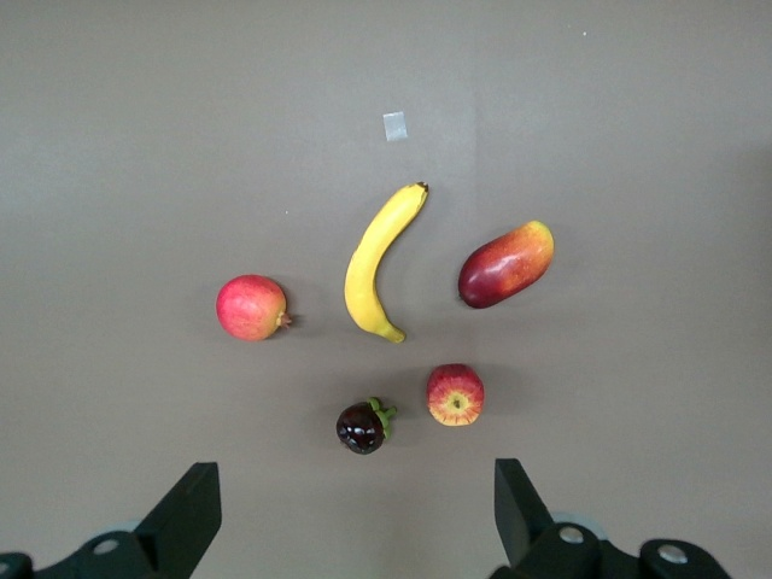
* **the apple @ (455, 393) width, estimated (cm):** 6.5
* **the apple @ (455, 393) z distance from camera (cm):** 52.4
* **d(the apple @ (455, 393), the banana @ (378, 258)) (cm):** 17.5
